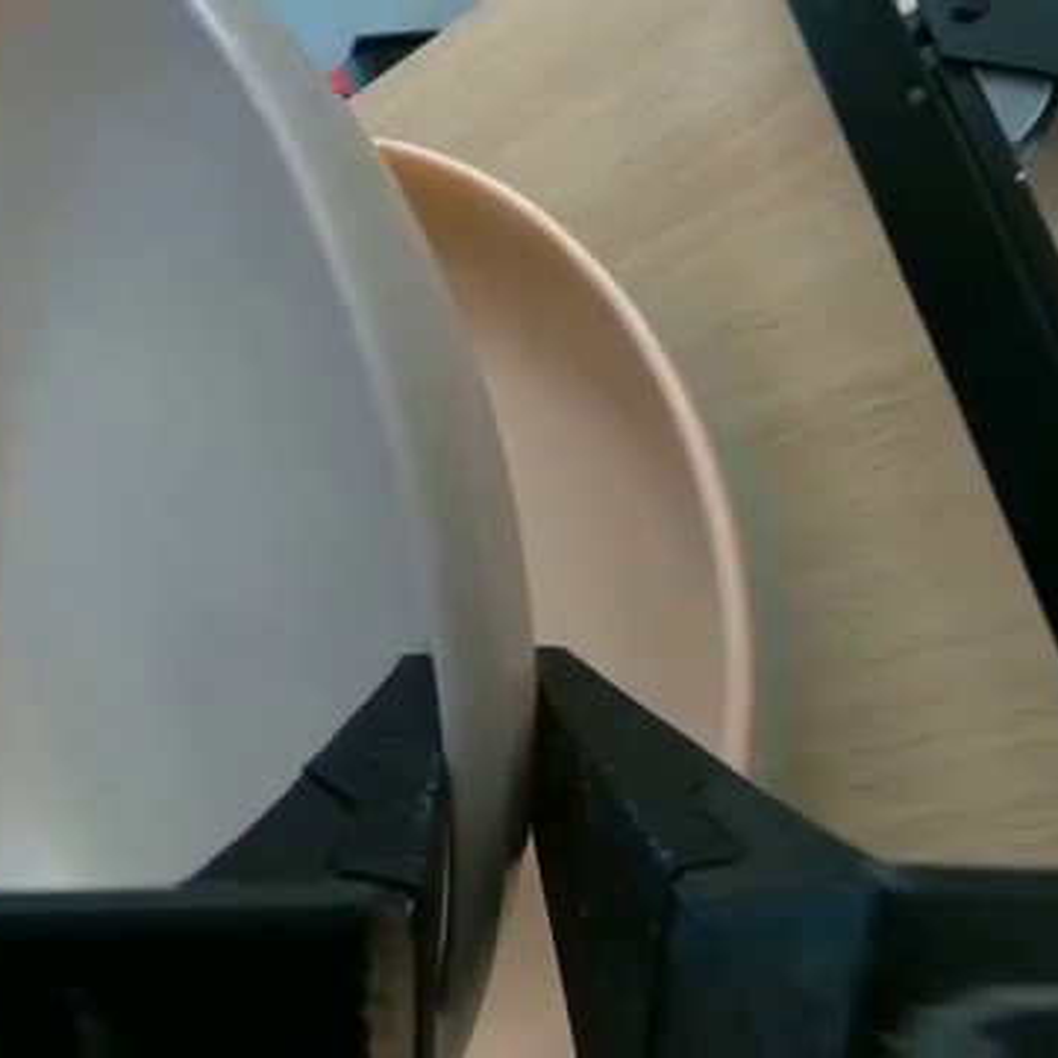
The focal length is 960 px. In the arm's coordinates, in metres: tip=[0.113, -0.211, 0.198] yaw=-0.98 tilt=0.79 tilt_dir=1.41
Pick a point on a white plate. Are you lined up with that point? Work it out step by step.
White plate: at (180, 436)
Spot straight below the gripper: (686, 688)
Gap right in the picture ≈ -0.058 m
Gap up in the picture ≈ 0.040 m
Picture right, in the arm's axes = (cos(yaw), sin(yaw)) = (cos(-0.98), sin(-0.98)) = (0.557, -0.830)
Picture up, in the arm's axes = (-sin(yaw), cos(yaw)) = (0.830, 0.557)
Move = gap right × picture right + gap up × picture up = -0.058 × (0.557, -0.830) + 0.040 × (0.830, 0.557) = (0.001, 0.070) m
Target = tip + move = (0.113, -0.211) + (0.001, 0.070) = (0.114, -0.141) m
Length of the move = √(0.001² + 0.070²) = 0.070 m
Lined up (within 0.02 m)? 0.070 ≥ 0.02, so no
